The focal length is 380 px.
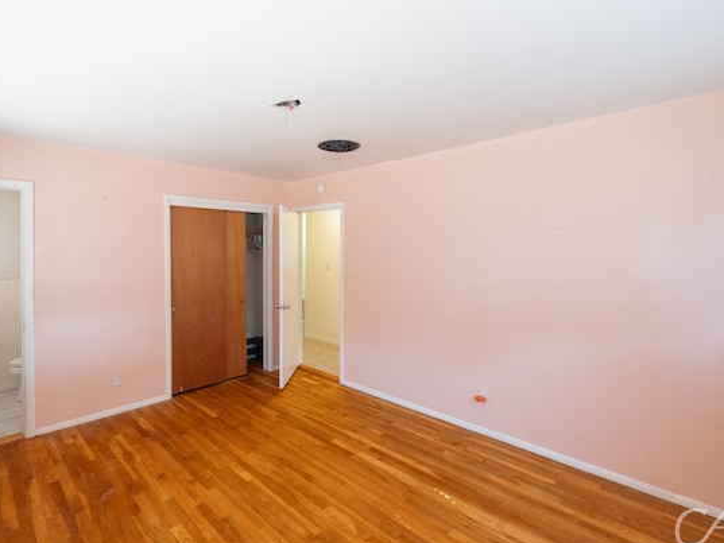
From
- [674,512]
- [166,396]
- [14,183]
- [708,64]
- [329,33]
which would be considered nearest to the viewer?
[329,33]

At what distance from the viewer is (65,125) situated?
2.46m

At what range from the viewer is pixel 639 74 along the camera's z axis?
1.96 m

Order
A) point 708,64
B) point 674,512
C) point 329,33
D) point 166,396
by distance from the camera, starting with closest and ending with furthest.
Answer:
1. point 329,33
2. point 708,64
3. point 674,512
4. point 166,396

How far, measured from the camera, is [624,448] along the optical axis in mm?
2528

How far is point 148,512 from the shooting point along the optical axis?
206 centimetres

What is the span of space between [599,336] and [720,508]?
1068 millimetres

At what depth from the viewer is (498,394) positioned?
10.0ft

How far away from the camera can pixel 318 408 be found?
3553mm

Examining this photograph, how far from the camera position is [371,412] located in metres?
3.51

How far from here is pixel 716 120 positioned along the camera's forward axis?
7.23ft

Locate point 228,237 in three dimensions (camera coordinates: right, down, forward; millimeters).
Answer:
(-1515, -380, 4156)

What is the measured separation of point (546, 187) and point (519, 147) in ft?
1.21

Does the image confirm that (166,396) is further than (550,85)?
Yes

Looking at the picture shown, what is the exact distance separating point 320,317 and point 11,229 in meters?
4.08

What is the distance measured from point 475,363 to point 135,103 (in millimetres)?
3030

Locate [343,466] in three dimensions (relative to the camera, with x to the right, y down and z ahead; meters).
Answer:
(-0.14, 1.36, 2.60)

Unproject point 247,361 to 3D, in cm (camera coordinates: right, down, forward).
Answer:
(-149, 116, 475)

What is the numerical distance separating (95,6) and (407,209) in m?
2.70

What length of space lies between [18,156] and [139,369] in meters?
2.02

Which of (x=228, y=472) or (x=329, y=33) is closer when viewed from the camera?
(x=329, y=33)

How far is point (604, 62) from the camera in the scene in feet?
5.98
